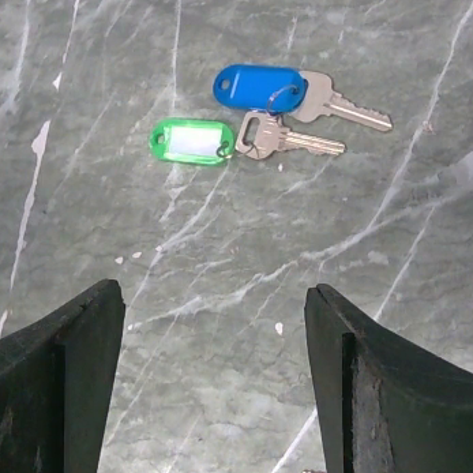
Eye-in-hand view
[request] If the green-tagged key seen at (179, 139) and the blue-tagged key seen at (273, 89) swapped places, would the green-tagged key seen at (179, 139) end up farther right in the picture?
[reply] Yes.
[request] Imagine looking back at the camera from the far side of the scene. Would the green-tagged key seen at (179, 139) be on your right or left compared to the blue-tagged key seen at (273, 89)?
[reply] Right.
